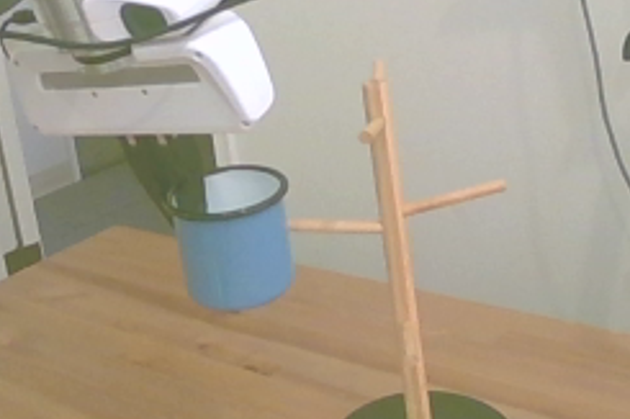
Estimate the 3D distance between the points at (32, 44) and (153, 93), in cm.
10.0
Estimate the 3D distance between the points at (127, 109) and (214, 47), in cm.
10.5
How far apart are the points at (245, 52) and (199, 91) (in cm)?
4.2
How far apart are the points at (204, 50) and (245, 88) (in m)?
0.036
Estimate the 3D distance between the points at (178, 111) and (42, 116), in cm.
12.7
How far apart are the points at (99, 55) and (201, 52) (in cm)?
7.8
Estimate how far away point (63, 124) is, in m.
0.746
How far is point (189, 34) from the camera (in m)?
0.632
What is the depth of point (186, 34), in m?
0.632
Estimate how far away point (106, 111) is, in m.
0.716
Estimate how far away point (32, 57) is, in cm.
72.2
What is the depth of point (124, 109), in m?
0.706
